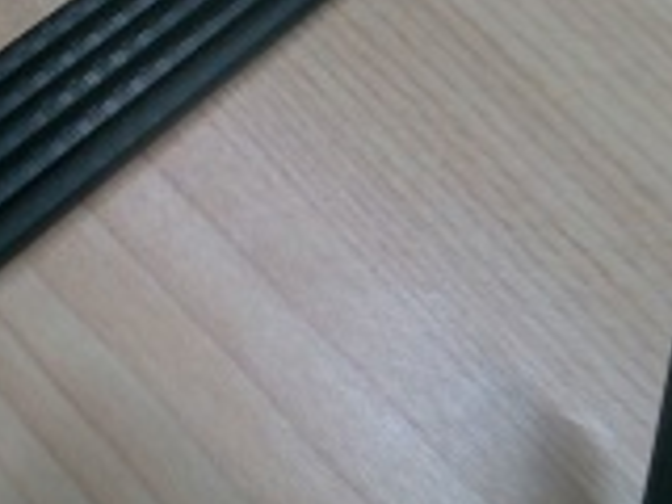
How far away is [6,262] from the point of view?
122mm

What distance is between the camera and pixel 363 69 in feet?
0.450

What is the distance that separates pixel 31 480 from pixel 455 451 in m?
0.054

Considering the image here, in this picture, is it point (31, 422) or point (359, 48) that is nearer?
point (31, 422)

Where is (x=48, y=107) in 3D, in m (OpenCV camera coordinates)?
(-0.041, -0.021, 0.127)

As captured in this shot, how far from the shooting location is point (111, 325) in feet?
0.392

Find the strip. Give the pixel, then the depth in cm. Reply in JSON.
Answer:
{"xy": [73, 90], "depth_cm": 12.8}

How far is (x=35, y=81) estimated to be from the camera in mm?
129

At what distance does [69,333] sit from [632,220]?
0.250ft

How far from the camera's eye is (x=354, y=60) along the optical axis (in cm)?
13.7

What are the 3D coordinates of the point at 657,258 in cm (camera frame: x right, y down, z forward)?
(4.1, 0.1, 12.9)

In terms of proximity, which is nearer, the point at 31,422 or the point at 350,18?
the point at 31,422

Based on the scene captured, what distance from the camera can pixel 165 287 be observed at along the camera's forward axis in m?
0.122

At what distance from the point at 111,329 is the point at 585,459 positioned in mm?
62

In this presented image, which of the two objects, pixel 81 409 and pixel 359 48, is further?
pixel 359 48

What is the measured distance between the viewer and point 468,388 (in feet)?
0.395

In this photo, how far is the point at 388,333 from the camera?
4.81 inches

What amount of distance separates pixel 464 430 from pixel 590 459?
15 mm
